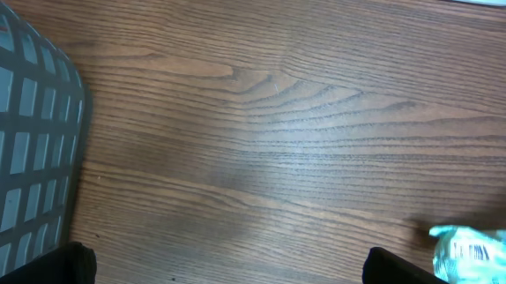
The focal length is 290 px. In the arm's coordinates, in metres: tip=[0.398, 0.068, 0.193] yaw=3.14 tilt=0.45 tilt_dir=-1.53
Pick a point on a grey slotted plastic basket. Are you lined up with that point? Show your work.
Grey slotted plastic basket: pixel (17, 105)
Spot straight below the gripper: (228, 191)
Error right in the image ≈ -0.123 m
Error up in the image ≈ 0.064 m
Image right, in the arm's axes = (cos(yaw), sin(yaw)) = (cos(3.14), sin(3.14)) = (-1.000, 0.002)
Image up, in the arm's axes = (-sin(yaw), cos(yaw)) = (-0.002, -1.000)
Move = error right × image right + error up × image up = -0.123 × (-1.000, 0.002) + 0.064 × (-0.002, -1.000) = (0.123, -0.064) m
New position = tip + move = (0.398, 0.068) + (0.123, -0.064) = (0.521, 0.004) m
Distance to move = √(0.123² + (-0.064)²) = 0.139 m
Lined up (within 0.02 m)? 0.139 ≥ 0.02, so no
